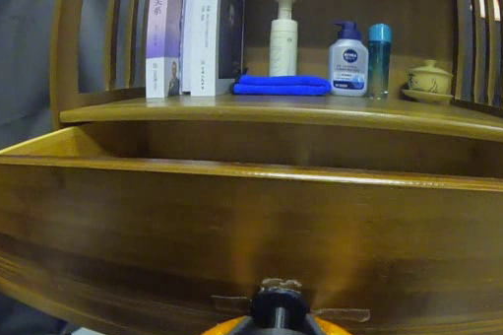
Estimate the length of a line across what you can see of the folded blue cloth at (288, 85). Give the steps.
Real size: about 13.5 cm
Opposite edges: (233, 85), (332, 86)
Size in the image = sqrt((332 - 233)^2 + (86 - 85)^2) = 99 px
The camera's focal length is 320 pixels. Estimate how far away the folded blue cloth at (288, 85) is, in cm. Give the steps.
Depth = focal length * real size / size in the image = 320 * 13.5 / 99 = 43.6 cm
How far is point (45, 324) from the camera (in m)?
0.769
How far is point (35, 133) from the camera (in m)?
0.645
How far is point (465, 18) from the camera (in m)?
0.432
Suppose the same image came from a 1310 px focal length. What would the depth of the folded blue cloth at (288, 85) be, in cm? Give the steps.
Depth = focal length * real size / size in the image = 1310 * 13.5 / 99 = 178.6 cm
